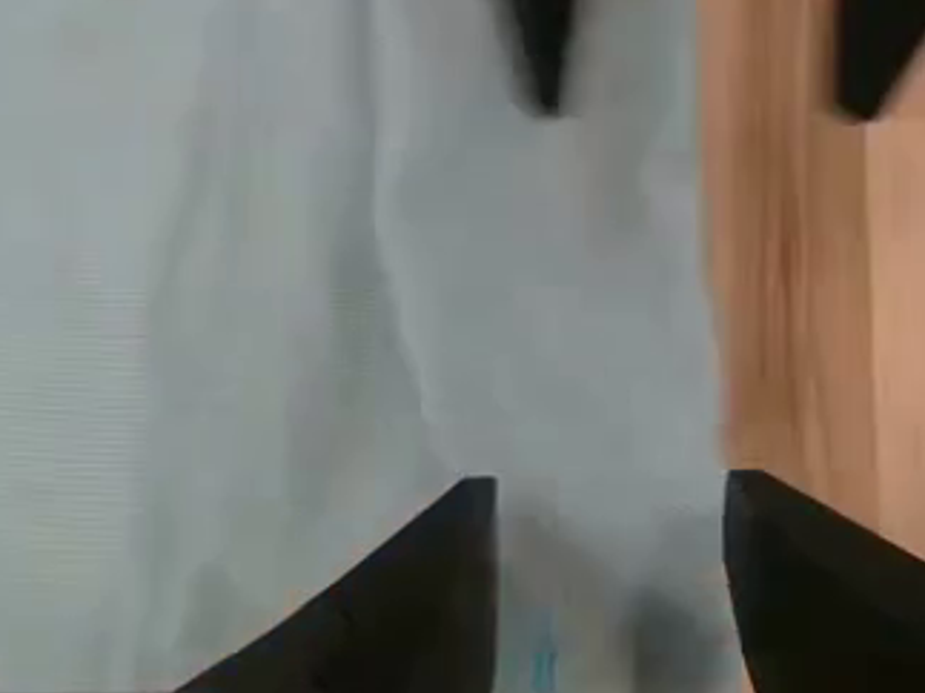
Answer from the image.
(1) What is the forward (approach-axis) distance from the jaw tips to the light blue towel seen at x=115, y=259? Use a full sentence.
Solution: To be level with the light blue towel, the gripper must still advance 7 centimetres.
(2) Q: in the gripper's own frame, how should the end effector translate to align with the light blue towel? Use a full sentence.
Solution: In the plane perpendicular to the gripper's axis, the tool must move to align with the light blue towel by 9 centimetres to the left and 1 centimetre up.
